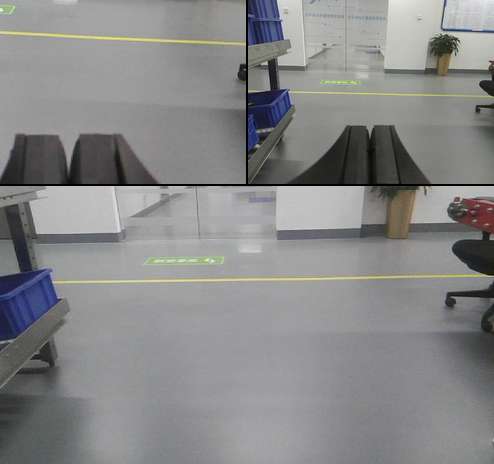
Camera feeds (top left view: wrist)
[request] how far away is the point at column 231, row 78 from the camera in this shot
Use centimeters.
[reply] 253.1 centimeters.
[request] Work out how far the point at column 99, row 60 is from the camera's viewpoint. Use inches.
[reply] 102.0 inches.
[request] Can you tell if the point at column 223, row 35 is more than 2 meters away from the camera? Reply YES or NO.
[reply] YES.
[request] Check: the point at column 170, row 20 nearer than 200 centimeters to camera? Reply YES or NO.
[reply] NO.
